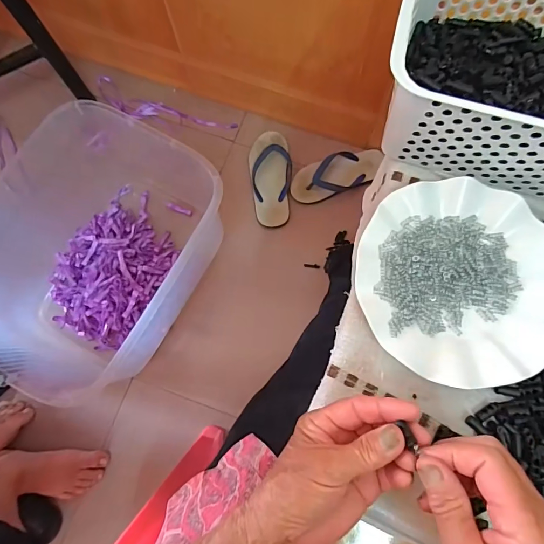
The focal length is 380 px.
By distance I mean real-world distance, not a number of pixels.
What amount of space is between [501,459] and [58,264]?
863 mm

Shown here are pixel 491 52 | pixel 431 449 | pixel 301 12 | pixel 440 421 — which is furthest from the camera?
pixel 301 12

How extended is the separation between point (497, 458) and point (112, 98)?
1103 mm

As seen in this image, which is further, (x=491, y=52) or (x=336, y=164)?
(x=336, y=164)

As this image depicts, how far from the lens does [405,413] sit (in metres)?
0.267

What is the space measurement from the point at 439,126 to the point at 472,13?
0.188 m

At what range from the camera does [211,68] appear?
2.820 ft

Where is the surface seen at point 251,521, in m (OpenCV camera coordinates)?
(-0.014, 0.176, 0.269)

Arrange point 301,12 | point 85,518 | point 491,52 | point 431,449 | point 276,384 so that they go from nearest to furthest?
point 431,449
point 491,52
point 276,384
point 301,12
point 85,518

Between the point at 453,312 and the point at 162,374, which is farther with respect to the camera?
the point at 162,374

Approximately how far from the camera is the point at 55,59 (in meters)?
0.820

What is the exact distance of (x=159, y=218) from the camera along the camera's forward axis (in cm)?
89.6

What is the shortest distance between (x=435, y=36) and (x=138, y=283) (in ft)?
2.244

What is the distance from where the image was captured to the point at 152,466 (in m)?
0.801

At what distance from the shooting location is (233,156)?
92.1cm

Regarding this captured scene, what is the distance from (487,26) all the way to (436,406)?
1.262 ft

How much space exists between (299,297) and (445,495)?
0.642 meters

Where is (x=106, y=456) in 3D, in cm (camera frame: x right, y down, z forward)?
(-33.5, 37.4, 78.0)

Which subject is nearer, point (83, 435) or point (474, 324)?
point (474, 324)

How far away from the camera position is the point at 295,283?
0.874 m

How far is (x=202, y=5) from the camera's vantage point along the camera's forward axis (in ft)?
2.308

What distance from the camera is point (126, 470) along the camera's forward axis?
79.5cm

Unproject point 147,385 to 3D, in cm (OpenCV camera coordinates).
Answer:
(-26.7, 24.3, 82.6)
